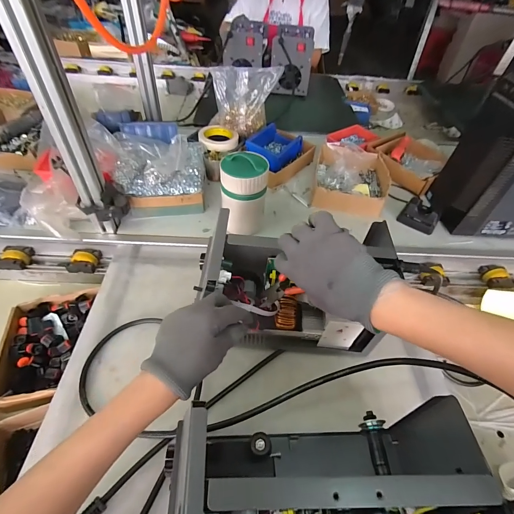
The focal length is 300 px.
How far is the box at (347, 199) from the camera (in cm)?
78.1
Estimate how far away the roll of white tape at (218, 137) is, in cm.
80.6
